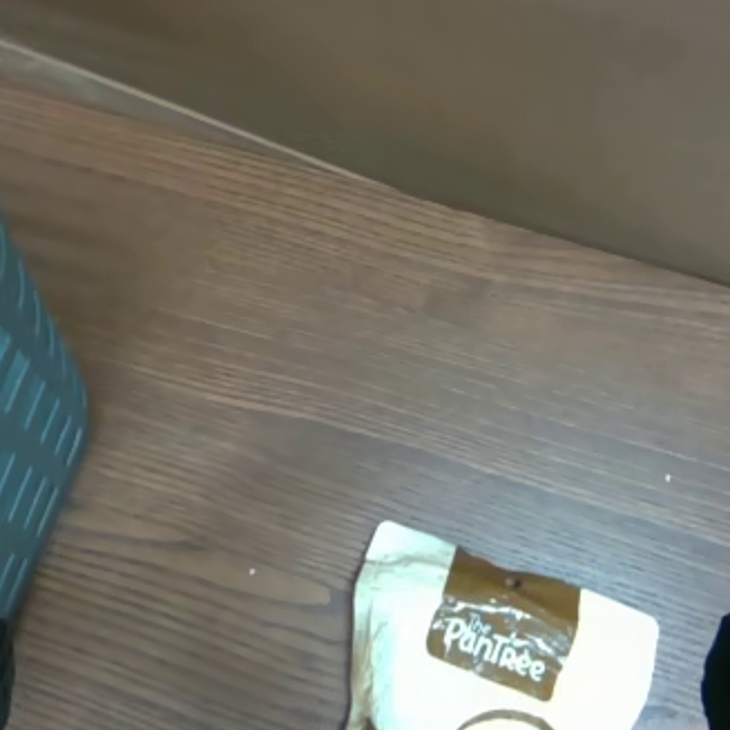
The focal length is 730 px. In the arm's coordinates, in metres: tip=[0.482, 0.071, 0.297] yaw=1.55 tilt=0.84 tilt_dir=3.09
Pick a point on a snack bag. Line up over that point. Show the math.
Snack bag: at (505, 659)
Going straight down, the gripper lands at: (327, 671)
Error right in the picture ≈ 0.088 m
Error up in the picture ≈ 0.006 m
Picture right, in the arm's axes = (cos(yaw), sin(yaw)) = (cos(1.55), sin(1.55)) = (0.021, 1.000)
Picture up, in the arm's axes = (-sin(yaw), cos(yaw)) = (-1.000, 0.021)
Move = error right * picture right + error up * picture up = 0.088 * (0.021, 1.000) + 0.006 * (-1.000, 0.021) = (-0.004, 0.088) m
Target = tip + move = (0.482, 0.071) + (-0.004, 0.088) = (0.478, 0.159) m
Distance to move = sqrt((-0.004)^2 + 0.088^2) = 0.088 m
Lined up to begin with (within 0.02 m)? 0.088 >= 0.02, so no
